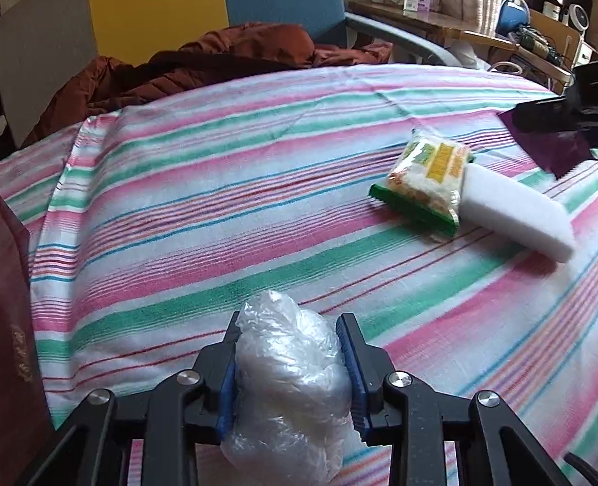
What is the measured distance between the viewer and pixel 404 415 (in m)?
0.06

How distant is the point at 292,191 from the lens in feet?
0.66

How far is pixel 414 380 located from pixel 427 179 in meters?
0.14

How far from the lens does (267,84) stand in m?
0.33

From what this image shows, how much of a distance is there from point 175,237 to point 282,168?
92 mm

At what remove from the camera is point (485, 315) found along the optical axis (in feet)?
0.46

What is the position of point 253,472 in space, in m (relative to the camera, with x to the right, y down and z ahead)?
(-0.014, 0.073, 0.075)

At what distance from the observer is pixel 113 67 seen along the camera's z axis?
0.40m

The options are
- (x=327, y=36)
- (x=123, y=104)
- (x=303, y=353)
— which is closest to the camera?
(x=303, y=353)

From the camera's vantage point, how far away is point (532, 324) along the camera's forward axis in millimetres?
132

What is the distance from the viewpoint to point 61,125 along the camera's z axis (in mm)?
349

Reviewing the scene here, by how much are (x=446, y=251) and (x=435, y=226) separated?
0.02 meters

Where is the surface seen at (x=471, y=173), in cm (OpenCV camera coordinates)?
(12.6, -5.0, 19.1)

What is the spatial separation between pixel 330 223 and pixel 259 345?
0.11 meters

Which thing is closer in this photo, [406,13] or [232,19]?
[232,19]

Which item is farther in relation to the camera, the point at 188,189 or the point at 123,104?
the point at 123,104

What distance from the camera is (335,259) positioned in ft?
0.54

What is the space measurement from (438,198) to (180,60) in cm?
43.8

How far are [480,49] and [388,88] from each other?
97.4 cm

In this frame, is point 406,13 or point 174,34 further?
point 406,13

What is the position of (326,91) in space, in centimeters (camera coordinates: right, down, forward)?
(3.2, -17.2, 31.3)

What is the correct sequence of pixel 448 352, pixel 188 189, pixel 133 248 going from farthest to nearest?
pixel 188 189
pixel 133 248
pixel 448 352

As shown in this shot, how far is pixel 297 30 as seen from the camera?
0.43 m
